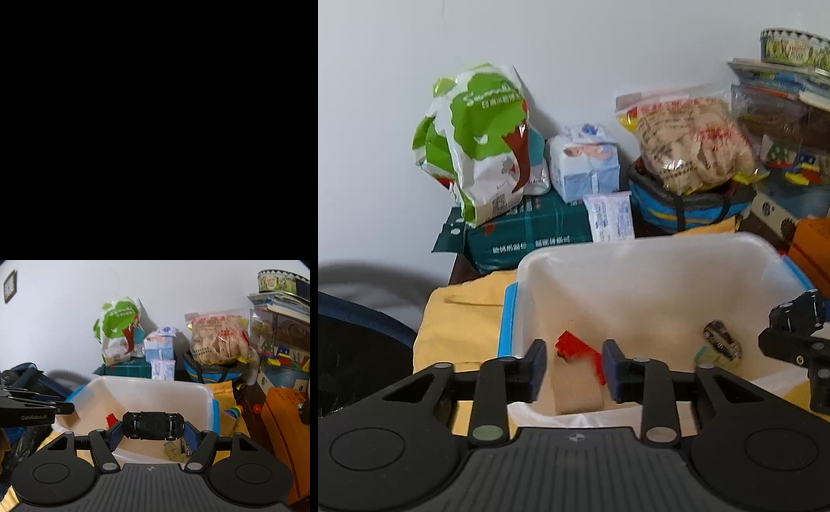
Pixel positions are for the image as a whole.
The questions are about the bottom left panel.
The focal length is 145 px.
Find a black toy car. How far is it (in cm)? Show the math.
Position in the image: (153, 424)
Edge pixels: (152, 440), (153, 411)
Apparent size = sqrt((153 - 152)^2 + (440 - 411)^2) = 29 px
Actual size ≈ 2.7 cm
Distance = focal length * actual size / apparent size = 145 * 2.7 / 29 = 13.5 cm
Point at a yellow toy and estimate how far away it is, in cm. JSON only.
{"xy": [172, 452], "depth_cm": 28.9}
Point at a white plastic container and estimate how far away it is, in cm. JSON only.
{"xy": [155, 384], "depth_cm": 30.4}
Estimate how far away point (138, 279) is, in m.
0.500
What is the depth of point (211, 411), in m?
0.210
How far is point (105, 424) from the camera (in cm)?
37.5
